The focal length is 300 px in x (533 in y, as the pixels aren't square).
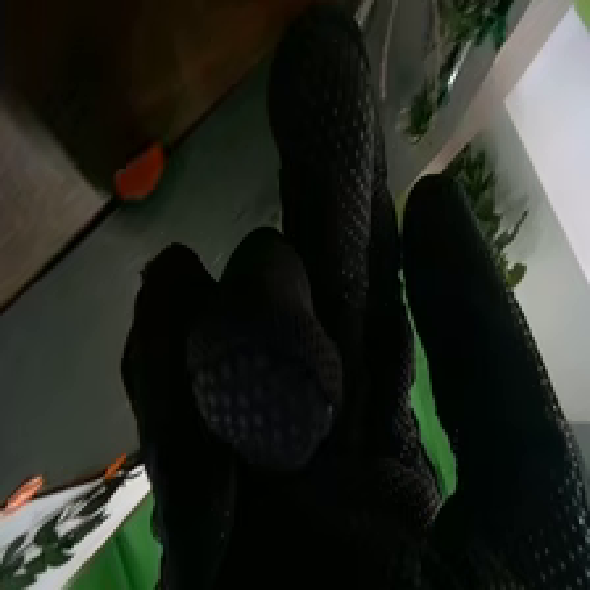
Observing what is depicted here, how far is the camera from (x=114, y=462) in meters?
0.231

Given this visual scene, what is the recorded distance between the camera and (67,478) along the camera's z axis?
7.43 inches

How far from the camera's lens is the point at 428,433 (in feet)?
4.325

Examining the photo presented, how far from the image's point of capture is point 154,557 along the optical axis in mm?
1278
